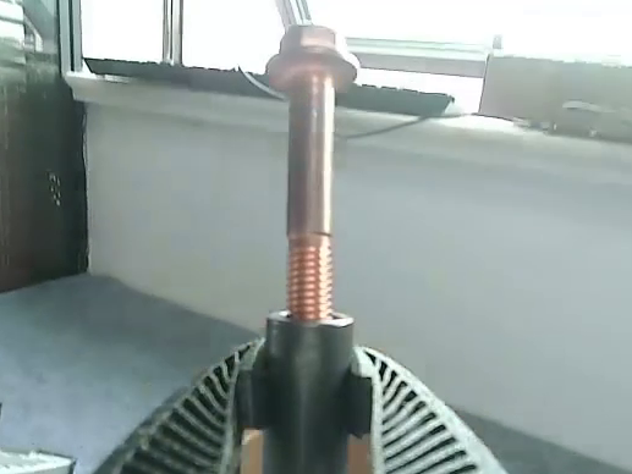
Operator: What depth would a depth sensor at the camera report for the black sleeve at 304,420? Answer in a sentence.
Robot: I'd say 4.4 in.
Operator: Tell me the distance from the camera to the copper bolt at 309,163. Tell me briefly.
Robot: Roughly 4.7 in from the viewpoint.
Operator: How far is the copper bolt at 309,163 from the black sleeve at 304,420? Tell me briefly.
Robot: Close to 2.1 in.
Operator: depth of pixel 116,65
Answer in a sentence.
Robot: I'd say 28.5 in.
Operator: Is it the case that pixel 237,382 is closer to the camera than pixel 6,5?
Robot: Yes
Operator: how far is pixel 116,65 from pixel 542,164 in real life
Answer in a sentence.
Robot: They're about 21.4 in apart.
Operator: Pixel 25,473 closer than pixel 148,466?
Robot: No
